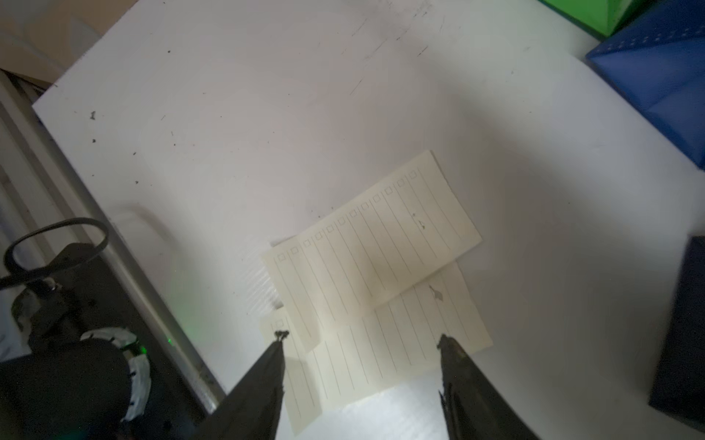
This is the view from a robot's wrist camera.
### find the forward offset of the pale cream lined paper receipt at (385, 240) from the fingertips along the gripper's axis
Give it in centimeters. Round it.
around 8 cm

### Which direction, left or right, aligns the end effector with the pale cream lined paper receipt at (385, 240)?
right

